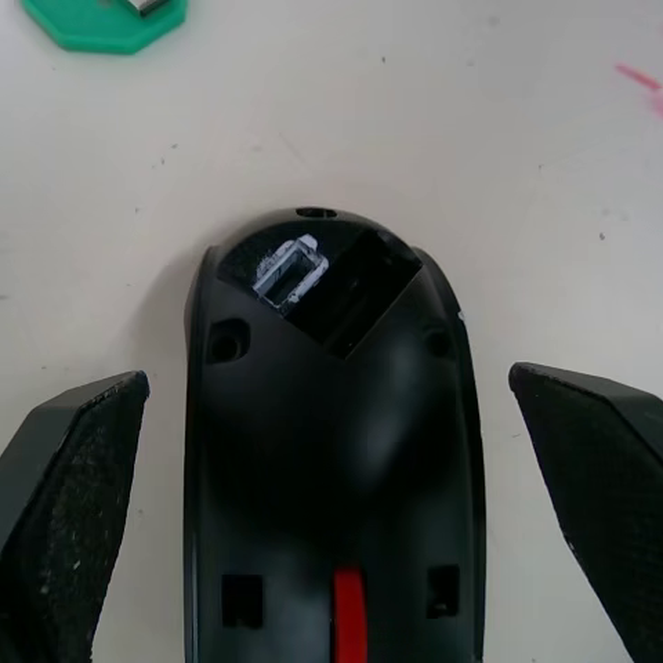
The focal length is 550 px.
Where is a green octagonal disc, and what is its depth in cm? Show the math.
Pixel: (105, 26)
Edges: (42, 26), (176, 26)
Apparent size = 176 - 42 = 134 px
Actual size ≈ 3.6 cm
Distance = focal length · actual size / apparent size = 550 · 3.6 / 134 = 14.8 cm
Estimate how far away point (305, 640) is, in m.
0.089
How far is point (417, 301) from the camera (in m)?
0.111
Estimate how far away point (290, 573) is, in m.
0.091
